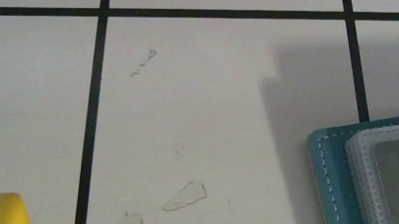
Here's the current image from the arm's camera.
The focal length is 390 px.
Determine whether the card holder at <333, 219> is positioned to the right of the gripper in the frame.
Yes.
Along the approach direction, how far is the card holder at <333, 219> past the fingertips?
About 2.1 cm.
